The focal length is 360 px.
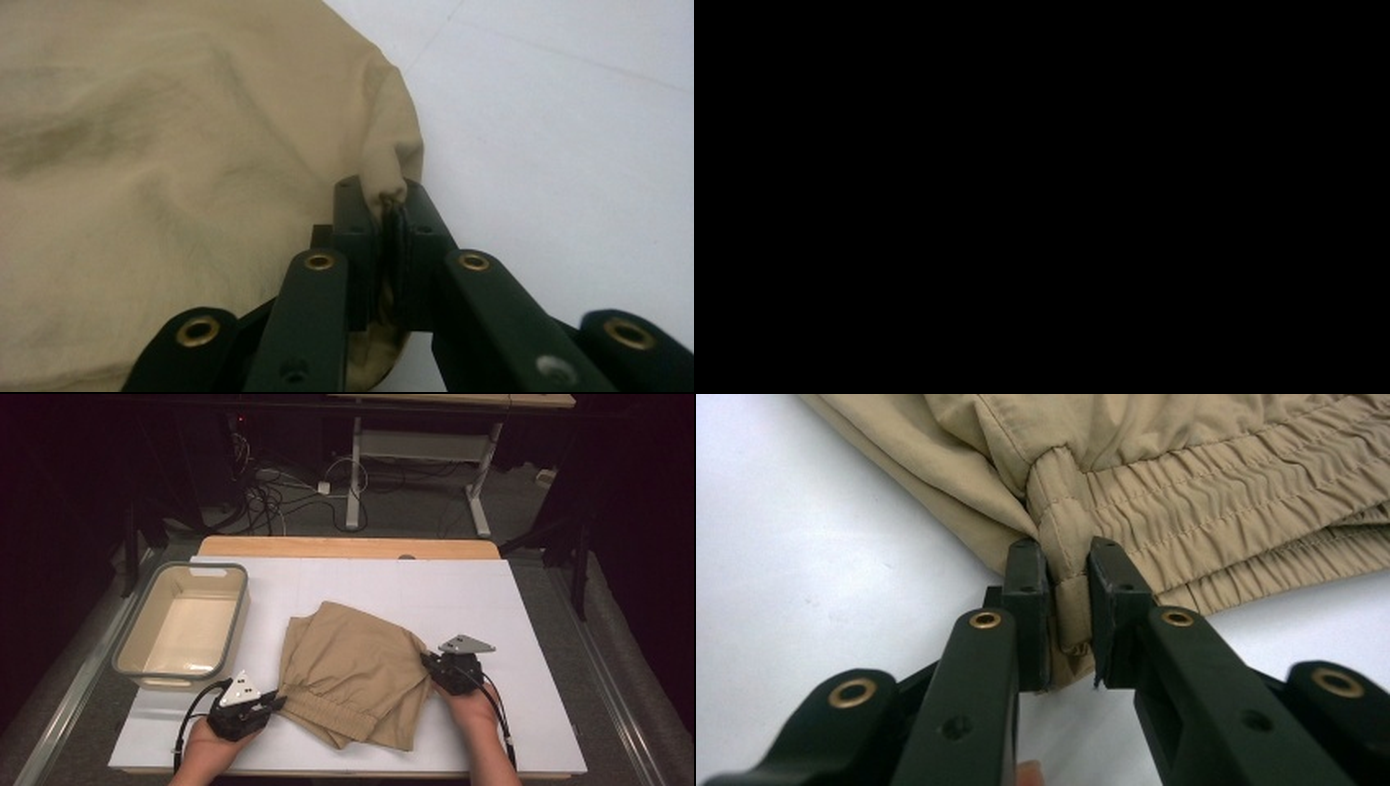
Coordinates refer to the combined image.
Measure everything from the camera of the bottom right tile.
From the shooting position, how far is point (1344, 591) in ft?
0.43

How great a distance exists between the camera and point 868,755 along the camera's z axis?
0.05 meters

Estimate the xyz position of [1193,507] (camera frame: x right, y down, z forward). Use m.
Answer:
(0.047, -0.026, 0.111)

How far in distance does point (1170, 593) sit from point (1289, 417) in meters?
0.09

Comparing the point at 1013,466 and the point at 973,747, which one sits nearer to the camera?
the point at 973,747

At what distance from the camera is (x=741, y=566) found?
0.12 metres

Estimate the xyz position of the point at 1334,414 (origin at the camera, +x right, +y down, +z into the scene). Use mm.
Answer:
(110, -67, 133)

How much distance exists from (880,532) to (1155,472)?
0.324 feet

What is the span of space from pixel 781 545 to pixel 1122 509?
0.385ft

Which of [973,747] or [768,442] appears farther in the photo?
[768,442]

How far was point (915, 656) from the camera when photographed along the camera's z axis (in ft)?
0.35

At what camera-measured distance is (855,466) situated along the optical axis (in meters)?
0.14

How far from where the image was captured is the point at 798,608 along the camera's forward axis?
113 mm

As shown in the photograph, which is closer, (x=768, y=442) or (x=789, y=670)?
(x=789, y=670)

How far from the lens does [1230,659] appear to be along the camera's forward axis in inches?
2.50

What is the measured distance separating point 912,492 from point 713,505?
8.0 cm

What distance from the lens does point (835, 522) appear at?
130 mm
